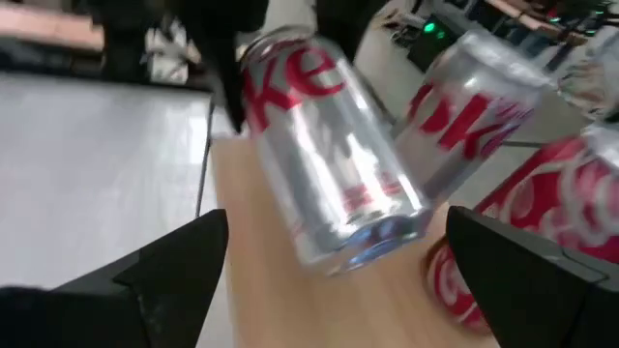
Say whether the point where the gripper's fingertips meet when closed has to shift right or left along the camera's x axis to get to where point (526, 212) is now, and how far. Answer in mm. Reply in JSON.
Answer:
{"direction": "right", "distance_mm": 93}

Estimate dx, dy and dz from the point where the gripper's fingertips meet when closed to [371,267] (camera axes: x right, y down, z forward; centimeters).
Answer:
(3.3, 4.3, 9.5)

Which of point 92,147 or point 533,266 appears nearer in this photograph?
point 533,266

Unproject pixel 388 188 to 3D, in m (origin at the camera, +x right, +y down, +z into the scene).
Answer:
(0.029, 0.005, 0.111)

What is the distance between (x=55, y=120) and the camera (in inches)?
15.17

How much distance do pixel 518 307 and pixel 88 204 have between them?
378mm

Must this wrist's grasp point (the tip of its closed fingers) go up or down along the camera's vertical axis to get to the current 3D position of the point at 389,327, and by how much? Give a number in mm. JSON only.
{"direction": "down", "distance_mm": 70}

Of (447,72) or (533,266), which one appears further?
(447,72)

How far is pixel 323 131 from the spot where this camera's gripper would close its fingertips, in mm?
38

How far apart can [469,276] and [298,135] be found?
0.251ft

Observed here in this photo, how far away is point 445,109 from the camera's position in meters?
0.180

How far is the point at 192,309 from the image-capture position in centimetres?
8.0

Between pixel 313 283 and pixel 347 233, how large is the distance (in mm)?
90

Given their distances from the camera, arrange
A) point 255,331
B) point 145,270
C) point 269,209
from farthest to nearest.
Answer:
point 269,209 > point 255,331 > point 145,270

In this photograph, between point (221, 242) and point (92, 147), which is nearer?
point (221, 242)

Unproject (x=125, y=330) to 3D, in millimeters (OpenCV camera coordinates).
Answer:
(-32, 28, 55)

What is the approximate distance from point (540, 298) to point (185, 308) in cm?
8.3

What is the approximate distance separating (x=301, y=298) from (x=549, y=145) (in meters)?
0.150

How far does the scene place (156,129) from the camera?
430 millimetres

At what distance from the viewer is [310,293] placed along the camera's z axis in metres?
0.178

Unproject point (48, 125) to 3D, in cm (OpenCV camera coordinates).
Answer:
(-31.3, -5.9, 37.6)

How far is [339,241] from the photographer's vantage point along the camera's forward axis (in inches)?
4.17

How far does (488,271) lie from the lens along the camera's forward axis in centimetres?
8.5

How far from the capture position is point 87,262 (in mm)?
289

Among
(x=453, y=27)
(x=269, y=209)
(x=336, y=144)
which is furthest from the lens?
(x=453, y=27)

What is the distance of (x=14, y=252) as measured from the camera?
10.86 inches

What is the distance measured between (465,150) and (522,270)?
0.433ft
